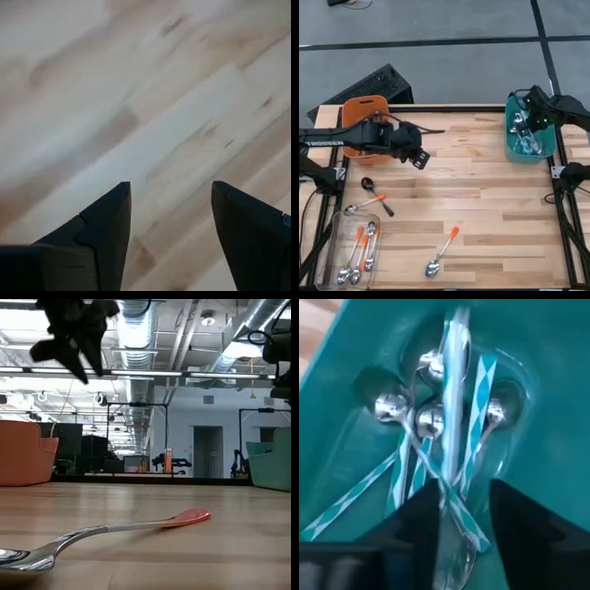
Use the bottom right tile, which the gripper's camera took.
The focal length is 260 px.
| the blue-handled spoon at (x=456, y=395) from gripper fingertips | 4.8 inches |
